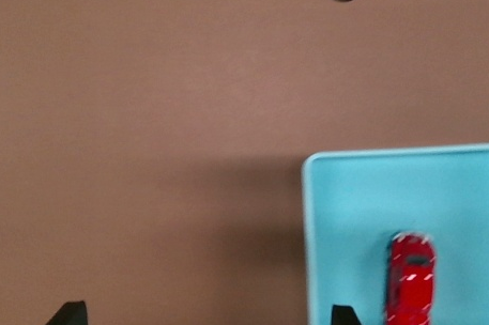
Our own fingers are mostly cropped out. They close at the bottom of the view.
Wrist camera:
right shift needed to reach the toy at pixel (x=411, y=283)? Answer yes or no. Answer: Yes.
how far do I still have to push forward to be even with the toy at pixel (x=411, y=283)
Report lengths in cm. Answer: The along-axis distance from the fingertips to the toy at pixel (x=411, y=283) works out to 23.2 cm.
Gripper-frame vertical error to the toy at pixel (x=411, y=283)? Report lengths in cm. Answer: In gripper coordinates, the vertical correction needed to align with the toy at pixel (x=411, y=283) is 8.5 cm down.
